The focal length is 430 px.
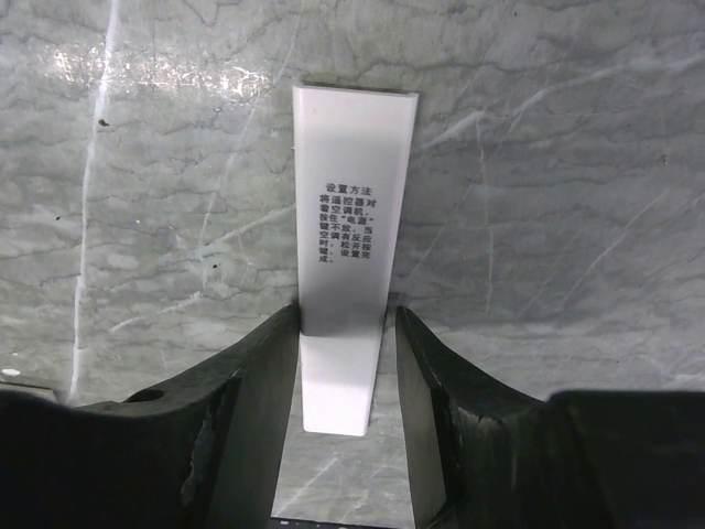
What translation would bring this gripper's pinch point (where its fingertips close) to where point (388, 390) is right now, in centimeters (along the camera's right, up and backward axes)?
(1.7, -3.4, -2.9)

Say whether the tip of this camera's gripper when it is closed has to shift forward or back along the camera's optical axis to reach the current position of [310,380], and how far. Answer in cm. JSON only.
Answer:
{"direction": "forward", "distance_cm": 2.1}

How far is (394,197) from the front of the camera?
0.382ft

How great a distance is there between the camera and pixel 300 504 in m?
0.26

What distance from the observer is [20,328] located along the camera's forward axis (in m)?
0.17

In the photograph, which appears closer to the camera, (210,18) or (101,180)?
(210,18)

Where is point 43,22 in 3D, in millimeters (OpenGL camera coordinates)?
(-72, 54, -97)

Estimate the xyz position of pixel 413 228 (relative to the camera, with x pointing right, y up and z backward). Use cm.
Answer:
(1.5, 1.0, -12.7)

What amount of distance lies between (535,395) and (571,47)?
0.13 metres

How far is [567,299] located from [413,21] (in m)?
0.10

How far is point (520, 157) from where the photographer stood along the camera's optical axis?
111 mm

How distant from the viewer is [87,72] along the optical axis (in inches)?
4.06

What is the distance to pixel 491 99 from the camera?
0.336ft

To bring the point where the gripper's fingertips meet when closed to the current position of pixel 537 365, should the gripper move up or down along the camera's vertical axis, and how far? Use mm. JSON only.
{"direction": "down", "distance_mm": 20}

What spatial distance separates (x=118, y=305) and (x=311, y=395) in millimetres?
80

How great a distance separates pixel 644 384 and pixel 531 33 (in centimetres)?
14.2

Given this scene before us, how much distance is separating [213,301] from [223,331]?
0.01 m

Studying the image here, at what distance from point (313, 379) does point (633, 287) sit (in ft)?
0.38

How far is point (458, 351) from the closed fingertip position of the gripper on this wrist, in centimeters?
4.5

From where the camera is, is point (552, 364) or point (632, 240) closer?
point (632, 240)

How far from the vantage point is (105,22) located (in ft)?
0.32

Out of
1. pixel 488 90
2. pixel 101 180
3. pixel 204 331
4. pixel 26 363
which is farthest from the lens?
pixel 26 363

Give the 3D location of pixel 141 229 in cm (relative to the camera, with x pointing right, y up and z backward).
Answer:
(-6.7, 1.0, -13.3)

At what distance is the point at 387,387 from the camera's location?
0.18m

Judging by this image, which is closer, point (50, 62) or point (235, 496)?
point (235, 496)

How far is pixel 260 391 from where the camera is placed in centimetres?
9.7

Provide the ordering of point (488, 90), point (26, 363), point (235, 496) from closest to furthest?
point (235, 496), point (488, 90), point (26, 363)
